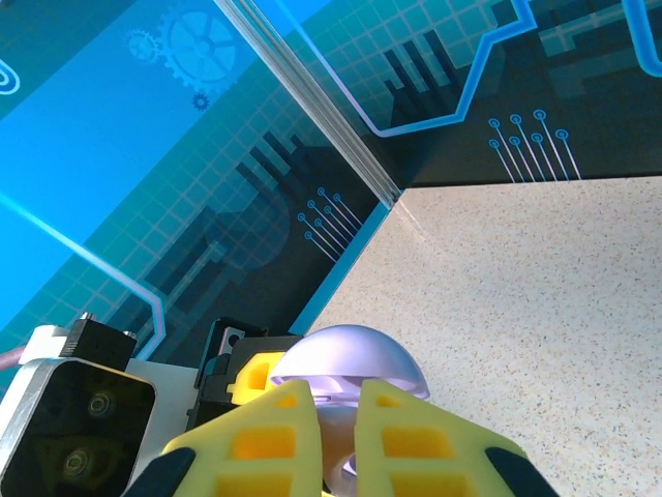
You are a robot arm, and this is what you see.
Prompt: What depth does the camera see the point at 257,202 at?
(A) 47.5 centimeters
(B) 81.0 centimeters
(C) 138.1 centimeters
(D) 235.5 centimeters
Response: B

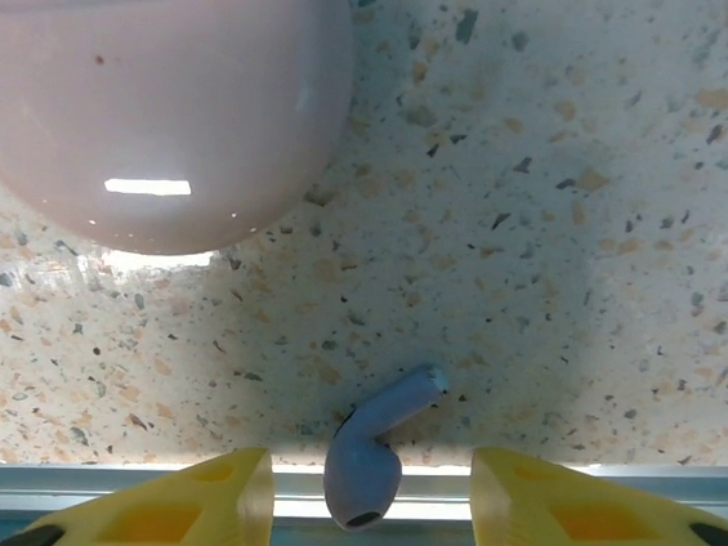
Prompt: What depth does the camera see the point at 108,386 at?
(A) 6.2 centimeters
(B) 9.5 centimeters
(C) 21.8 centimeters
(D) 14.4 centimeters
Response: B

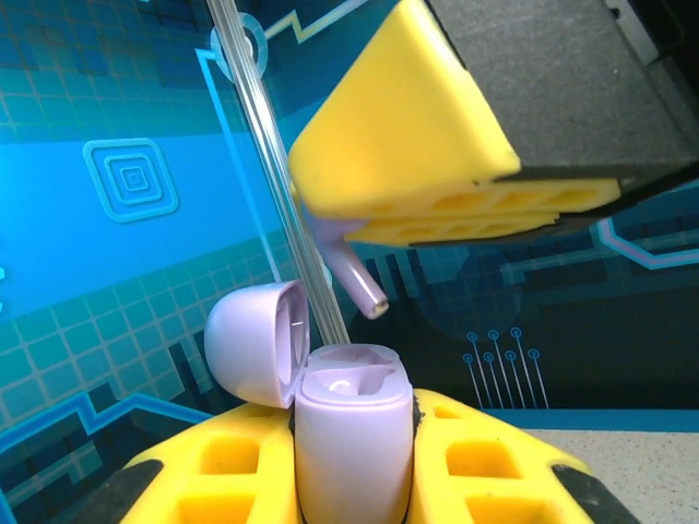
Prompt: What depth does the camera see the point at 620,227 at?
(A) 33.1 centimeters
(B) 56.4 centimeters
Response: B

